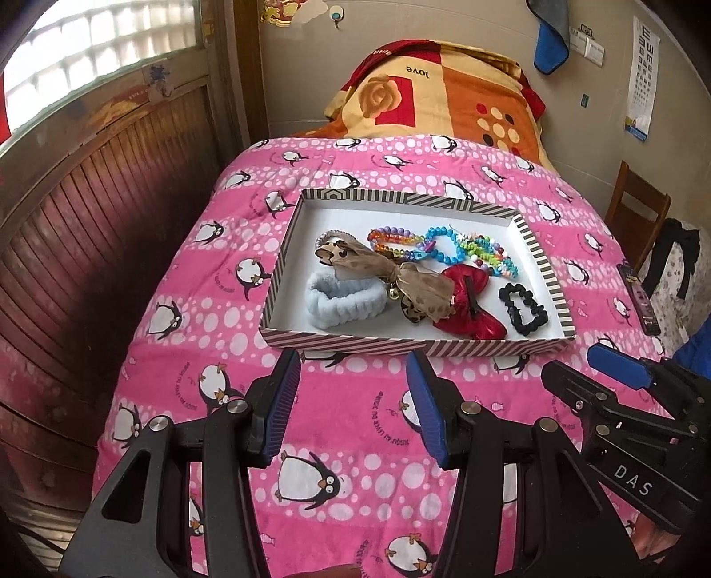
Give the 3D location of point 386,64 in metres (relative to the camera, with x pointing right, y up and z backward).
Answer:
(0.086, 0.563, -0.503)

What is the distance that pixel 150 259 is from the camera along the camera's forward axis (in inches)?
16.46

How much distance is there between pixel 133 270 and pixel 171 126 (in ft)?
0.958

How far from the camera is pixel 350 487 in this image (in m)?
0.181

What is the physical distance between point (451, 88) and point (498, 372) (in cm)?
63.1

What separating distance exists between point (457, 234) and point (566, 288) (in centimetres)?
19.0

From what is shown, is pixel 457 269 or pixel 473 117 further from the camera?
pixel 473 117

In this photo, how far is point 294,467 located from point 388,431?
85mm

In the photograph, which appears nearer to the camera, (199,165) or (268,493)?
(268,493)

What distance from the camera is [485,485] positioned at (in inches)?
1.87

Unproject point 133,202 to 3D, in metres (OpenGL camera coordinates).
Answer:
(-0.375, 0.153, -0.342)

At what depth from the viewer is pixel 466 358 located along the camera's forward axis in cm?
25.4

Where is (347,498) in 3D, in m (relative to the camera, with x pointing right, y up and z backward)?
(-0.003, -0.167, -0.175)

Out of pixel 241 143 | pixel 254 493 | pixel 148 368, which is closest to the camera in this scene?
pixel 254 493

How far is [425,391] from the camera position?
9.0cm

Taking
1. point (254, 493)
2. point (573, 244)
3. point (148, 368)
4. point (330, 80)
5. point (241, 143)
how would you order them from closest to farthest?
point (254, 493)
point (148, 368)
point (573, 244)
point (330, 80)
point (241, 143)

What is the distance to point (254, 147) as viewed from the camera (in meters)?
0.494

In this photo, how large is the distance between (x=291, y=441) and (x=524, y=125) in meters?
0.792

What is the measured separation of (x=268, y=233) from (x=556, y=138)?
3.124 feet

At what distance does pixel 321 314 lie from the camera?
9.51 inches

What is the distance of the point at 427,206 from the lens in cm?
37.5

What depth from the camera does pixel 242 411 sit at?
0.243 ft

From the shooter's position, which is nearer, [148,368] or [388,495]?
[388,495]
